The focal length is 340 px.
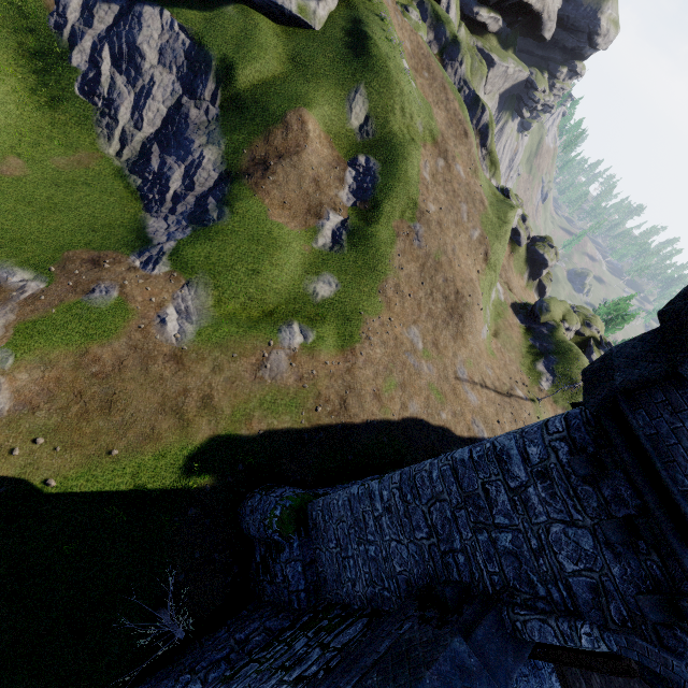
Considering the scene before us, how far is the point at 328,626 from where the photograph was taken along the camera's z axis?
10.7m

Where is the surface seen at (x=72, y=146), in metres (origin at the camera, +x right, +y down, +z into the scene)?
(-20.08, -14.60, 25.45)

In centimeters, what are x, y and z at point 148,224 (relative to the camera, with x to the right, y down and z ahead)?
(-1357, -834, 2392)

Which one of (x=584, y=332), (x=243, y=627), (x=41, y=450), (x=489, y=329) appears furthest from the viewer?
(x=584, y=332)

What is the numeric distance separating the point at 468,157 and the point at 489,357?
2280 cm

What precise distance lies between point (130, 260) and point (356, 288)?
14.9 meters

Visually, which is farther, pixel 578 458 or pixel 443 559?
pixel 443 559

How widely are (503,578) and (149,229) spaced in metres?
26.5

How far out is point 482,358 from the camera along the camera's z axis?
101 ft

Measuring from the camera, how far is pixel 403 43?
33.8 m

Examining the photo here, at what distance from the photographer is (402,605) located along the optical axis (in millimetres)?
8445

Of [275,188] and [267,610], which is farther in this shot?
[275,188]

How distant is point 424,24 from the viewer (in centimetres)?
4262

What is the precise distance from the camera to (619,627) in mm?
5367

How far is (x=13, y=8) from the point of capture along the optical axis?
974 inches

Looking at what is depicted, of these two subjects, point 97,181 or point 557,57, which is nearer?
point 97,181

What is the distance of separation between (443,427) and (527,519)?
1734 cm

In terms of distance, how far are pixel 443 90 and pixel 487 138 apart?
12.7m

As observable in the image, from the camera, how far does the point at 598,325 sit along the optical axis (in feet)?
155

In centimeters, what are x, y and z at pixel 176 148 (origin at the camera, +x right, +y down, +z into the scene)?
(-1309, -1528, 2694)

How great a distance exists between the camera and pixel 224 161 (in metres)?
27.0

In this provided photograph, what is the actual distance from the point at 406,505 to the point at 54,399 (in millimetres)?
15714

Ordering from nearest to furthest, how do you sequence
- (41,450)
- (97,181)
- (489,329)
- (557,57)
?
(41,450), (97,181), (489,329), (557,57)
